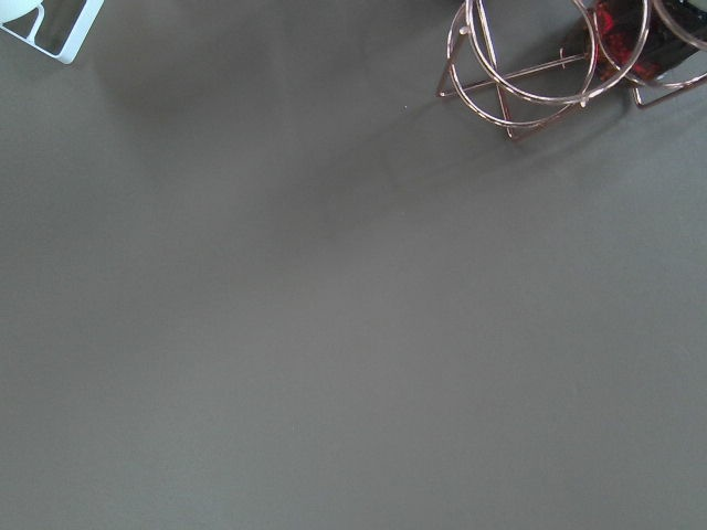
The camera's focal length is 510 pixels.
Point column 462, row 91 is how far from point column 209, row 64? (in mm) Digits only.
179

i need the depth for point column 644, row 392
(in mm) Digits only.
372

How far from point column 538, row 29 is point column 207, row 261? (in mm) Digits only.
285

the depth at point column 462, row 91? (in mm) Digits only.
356

What's the camera depth reading for point column 207, row 261? (in mm) Digits only.
372

How far off is point column 538, row 29 from whoever took this picture? (in mm) Digits only.
357

